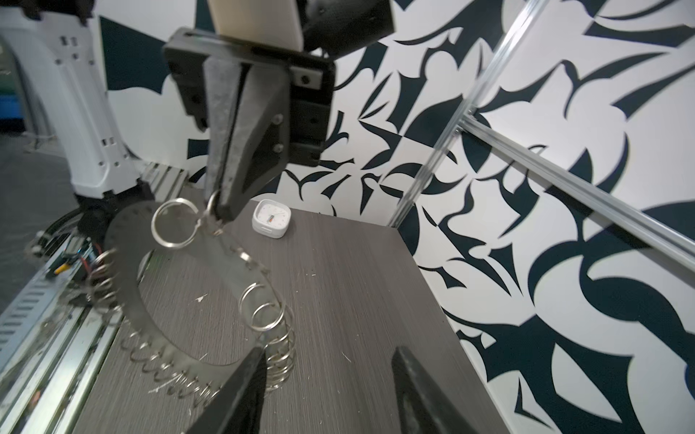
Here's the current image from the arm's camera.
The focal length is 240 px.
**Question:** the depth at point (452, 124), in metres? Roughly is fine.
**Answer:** The scene depth at point (452, 124) is 0.76 m.

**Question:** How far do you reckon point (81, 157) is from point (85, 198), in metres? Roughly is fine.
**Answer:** The 3D distance between point (81, 157) and point (85, 198) comes to 0.06 m.

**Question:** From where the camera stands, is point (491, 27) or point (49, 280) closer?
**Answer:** Of point (491, 27) and point (49, 280), the shallower in depth is point (49, 280).

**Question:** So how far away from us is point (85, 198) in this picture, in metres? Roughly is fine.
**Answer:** Looking through the camera, point (85, 198) is about 0.34 m away.

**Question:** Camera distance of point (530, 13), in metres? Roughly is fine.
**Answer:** Point (530, 13) is at a depth of 0.61 m.

